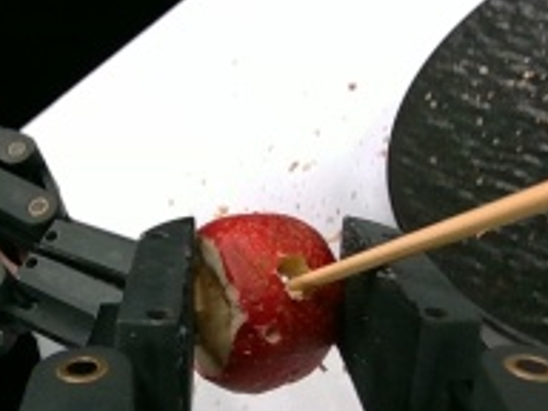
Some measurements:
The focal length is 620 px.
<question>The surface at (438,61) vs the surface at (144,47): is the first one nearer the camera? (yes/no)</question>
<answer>Yes.</answer>
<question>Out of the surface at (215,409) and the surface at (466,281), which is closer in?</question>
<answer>The surface at (466,281) is nearer.</answer>
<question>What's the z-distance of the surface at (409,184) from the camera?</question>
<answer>I'd say 22.6 cm.</answer>
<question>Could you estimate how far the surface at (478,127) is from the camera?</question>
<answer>Looks like 23.7 cm.</answer>
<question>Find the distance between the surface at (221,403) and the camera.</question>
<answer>Maybe 22.8 cm.</answer>
